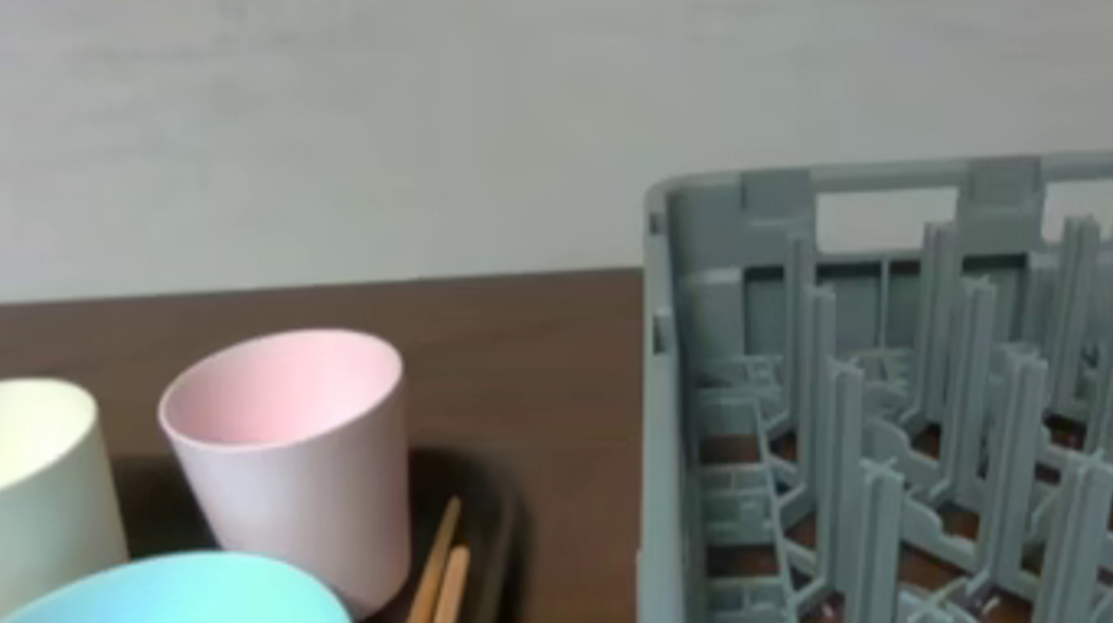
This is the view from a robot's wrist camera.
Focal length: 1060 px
Operator: In the real world, how wide is the pink cup? Report lengths in centimetres.
Robot: about 6.7 centimeters
